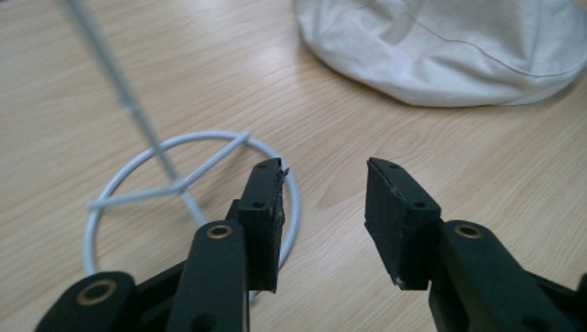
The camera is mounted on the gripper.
Question: How far back from the lens is the spot at pixel (191, 212)?
(1) 11.0 cm
(2) 19.6 cm
Answer: 2

Question: Quick one: depth of the spot at pixel (272, 18)?
(1) 21.1 cm
(2) 33.6 cm
Answer: 2

Question: Range to the spot at pixel (173, 91)?
(1) 49.9 cm
(2) 14.3 cm
(3) 26.7 cm
Answer: 3

Question: How far are the spot at pixel (15, 248) and the spot at pixel (356, 289) from each other?
(1) 13.5 cm
(2) 20.9 cm
(3) 32.3 cm
Answer: 2

Question: Which is the closer of the two, the spot at pixel (172, 115) or the spot at pixel (15, 248)?
(1) the spot at pixel (172, 115)
(2) the spot at pixel (15, 248)
Answer: 2

Question: Need depth of the spot at pixel (356, 289) from the camera.
(1) 16.6 cm
(2) 35.5 cm
Answer: 1

Question: The spot at pixel (169, 134) — depth?
(1) 9.3 cm
(2) 23.7 cm
(3) 14.9 cm
Answer: 2

